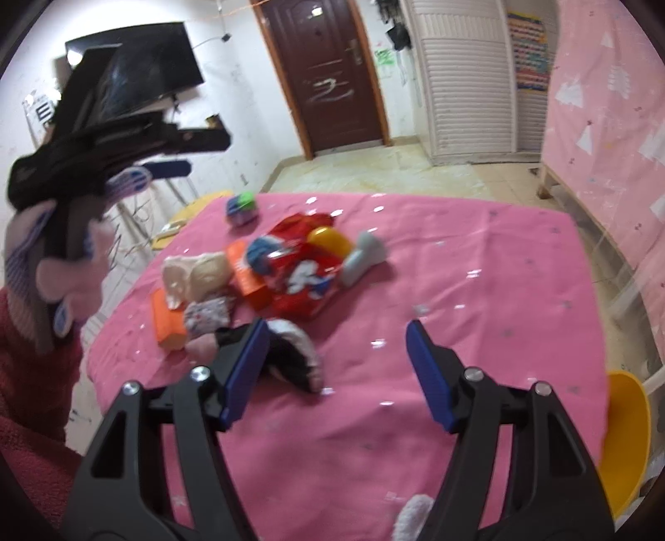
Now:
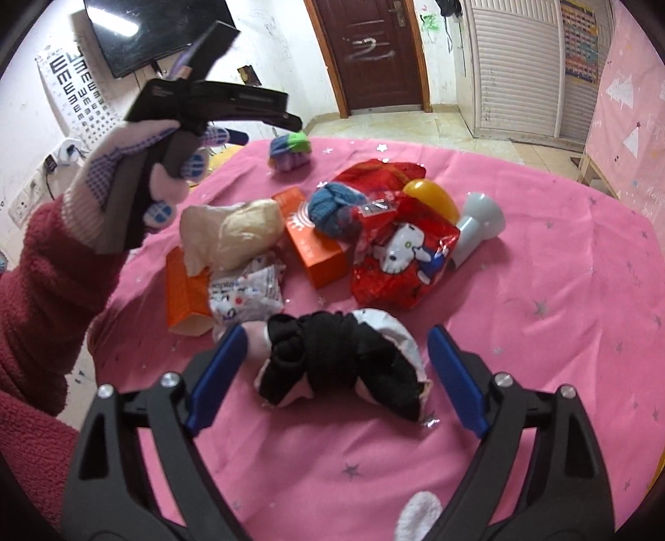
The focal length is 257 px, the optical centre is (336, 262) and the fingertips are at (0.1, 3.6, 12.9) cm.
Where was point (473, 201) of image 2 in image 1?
[361, 237]
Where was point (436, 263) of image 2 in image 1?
[325, 284]
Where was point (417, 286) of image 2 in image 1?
[309, 302]
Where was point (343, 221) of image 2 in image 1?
[264, 263]
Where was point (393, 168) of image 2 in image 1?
[309, 219]
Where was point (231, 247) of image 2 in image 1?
[198, 287]
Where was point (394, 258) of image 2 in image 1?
[294, 284]
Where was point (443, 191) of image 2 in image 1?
[340, 233]
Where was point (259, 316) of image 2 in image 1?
[212, 329]
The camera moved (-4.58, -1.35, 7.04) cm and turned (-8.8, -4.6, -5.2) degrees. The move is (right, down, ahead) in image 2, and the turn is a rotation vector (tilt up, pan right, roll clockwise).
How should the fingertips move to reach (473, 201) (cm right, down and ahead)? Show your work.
Match in image 1: (361, 237)
Lens distortion: too large to triangulate
Depth by eye ≈ 14.6 cm
Right of the camera ≈ 8.9 cm
Down from the camera ≈ -4.0 cm
Offset = (right, down, depth) − fingertips = (8.9, -4.0, 14.6) − (0.1, 3.6, 12.9) = (8.8, -7.6, 1.7) cm
Between the fingers? no
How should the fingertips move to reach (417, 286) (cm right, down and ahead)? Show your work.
Match in image 1: (309, 302)
Lens distortion: small
Without the rotation = (309, 302) rotated by (8.8, 4.6, 5.2) degrees = (328, 261)
Disparity in x = 328 − 417 = -89 px
Pixels from centre = 328 − 336 = -8 px
Depth = (focal length × move right − pixels from centre × move ahead) ÷ disparity = (257 × (-4.58) − (-8) × 7.04) ÷ (-89) = (-1177.06 − (-56.32)) ÷ (-89) = -1120.74 ÷ (-89) = 12.6 cm
Right of the camera = (x − centre x) × depth ÷ focal length = (417 − 336) × 12.6 ÷ 257 = 4.0 cm
Down from the camera = (y − centre y) × depth ÷ focal length = (286 − 262) × 12.6 ÷ 257 = 1.2 cm
Offset = (right, down, depth) − fingertips = (4.0, 1.2, 12.6) − (0.1, 3.6, 12.9) = (3.9, -2.4, -0.3) cm
Between the fingers? no
